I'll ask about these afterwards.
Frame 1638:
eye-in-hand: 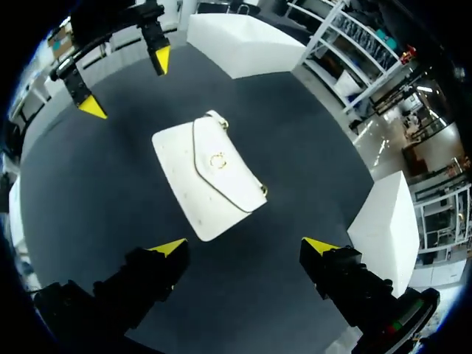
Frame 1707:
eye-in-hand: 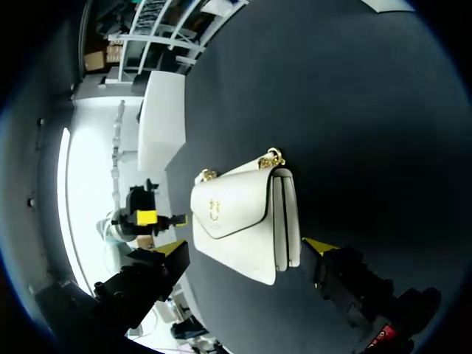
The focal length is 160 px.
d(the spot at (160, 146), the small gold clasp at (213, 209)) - 34.4 cm.
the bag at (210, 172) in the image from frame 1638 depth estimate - 23.9 cm.
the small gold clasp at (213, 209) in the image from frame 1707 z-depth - 22.1 cm.
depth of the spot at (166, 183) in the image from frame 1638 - 27.2 cm.
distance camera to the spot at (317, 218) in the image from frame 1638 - 33.9 cm.
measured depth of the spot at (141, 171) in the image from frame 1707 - 62.2 cm.
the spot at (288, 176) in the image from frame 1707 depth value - 17.7 cm.
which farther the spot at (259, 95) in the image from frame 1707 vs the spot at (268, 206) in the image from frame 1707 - The spot at (259, 95) in the image from frame 1707.
